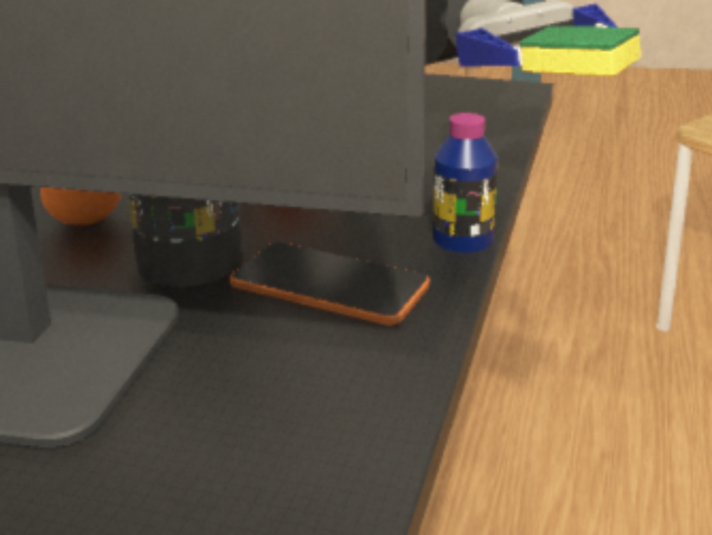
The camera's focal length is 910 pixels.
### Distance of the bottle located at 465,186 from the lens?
Approximately 76.8 centimeters

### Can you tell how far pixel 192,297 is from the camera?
Approximately 74.2 centimeters

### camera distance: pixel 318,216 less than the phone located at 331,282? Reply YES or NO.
NO

